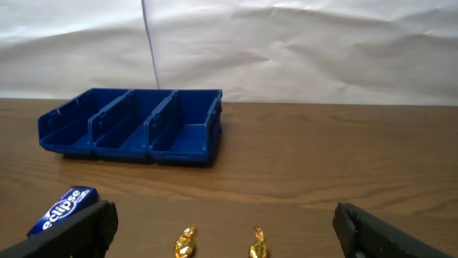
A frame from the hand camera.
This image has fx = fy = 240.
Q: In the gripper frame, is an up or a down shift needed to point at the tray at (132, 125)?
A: In the gripper's frame, the vertical direction toward the tray at (132, 125) is down.
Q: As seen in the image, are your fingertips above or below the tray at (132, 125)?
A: In the image, the fingertips are below the tray at (132, 125).
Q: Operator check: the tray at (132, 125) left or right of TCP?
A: That's left.
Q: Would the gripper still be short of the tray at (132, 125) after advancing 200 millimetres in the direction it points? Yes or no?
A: Yes.
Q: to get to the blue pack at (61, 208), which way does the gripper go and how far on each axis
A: To get to the blue pack at (61, 208): 207 millimetres to the left, 145 millimetres down and 130 millimetres forward.
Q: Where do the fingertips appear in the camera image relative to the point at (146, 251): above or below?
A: In the camera image, the fingertips are above the point at (146, 251).
